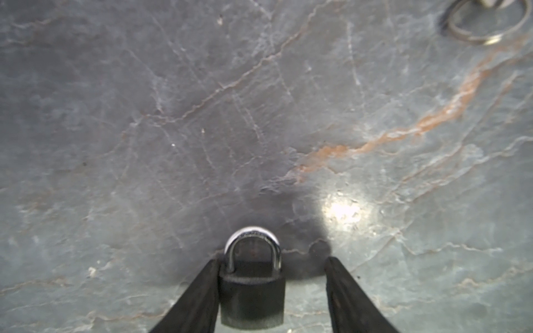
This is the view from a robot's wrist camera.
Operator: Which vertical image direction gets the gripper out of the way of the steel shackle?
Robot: down
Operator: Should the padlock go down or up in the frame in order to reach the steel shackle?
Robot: up
